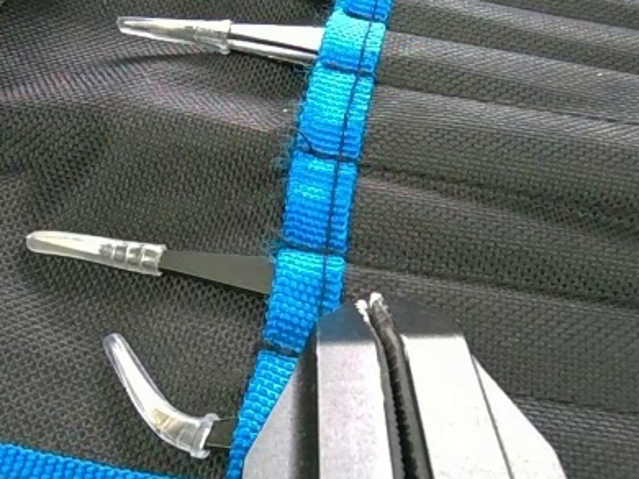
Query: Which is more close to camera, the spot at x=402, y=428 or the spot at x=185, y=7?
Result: The spot at x=402, y=428, by the look of it.
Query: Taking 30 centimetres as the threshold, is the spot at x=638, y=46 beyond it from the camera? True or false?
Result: false
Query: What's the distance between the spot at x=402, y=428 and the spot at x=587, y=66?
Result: Around 9.7 centimetres.
